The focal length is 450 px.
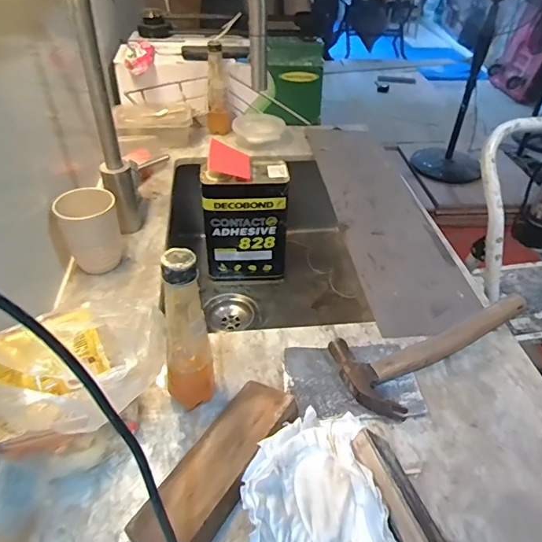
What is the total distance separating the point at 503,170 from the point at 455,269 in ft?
7.394

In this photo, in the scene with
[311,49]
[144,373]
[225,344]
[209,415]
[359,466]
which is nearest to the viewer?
[359,466]

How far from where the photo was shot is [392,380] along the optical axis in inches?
20.32

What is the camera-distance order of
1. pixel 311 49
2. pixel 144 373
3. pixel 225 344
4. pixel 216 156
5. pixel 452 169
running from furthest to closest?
pixel 452 169, pixel 311 49, pixel 216 156, pixel 225 344, pixel 144 373

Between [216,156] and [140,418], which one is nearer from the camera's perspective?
[140,418]

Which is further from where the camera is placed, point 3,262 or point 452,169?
point 452,169

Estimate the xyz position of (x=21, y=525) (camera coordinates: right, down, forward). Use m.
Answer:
(-0.207, 0.211, 0.376)

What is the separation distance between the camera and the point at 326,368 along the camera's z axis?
1.728ft

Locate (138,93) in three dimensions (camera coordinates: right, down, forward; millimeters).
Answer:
(-287, -387, 976)

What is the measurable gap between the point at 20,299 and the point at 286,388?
0.347 m

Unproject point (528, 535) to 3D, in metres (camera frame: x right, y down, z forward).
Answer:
(0.230, 0.236, 0.396)

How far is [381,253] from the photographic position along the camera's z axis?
702 mm

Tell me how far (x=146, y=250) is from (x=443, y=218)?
1.782 metres

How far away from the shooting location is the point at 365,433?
0.399 m

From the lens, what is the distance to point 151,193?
0.813m

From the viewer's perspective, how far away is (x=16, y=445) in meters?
0.366

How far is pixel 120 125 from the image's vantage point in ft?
2.947

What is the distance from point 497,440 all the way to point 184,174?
0.800 metres

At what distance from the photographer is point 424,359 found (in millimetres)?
523

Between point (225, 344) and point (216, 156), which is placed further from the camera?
point (216, 156)

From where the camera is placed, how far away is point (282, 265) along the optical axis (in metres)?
0.968

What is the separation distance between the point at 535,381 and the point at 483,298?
142 millimetres

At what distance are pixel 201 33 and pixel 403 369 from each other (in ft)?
3.023
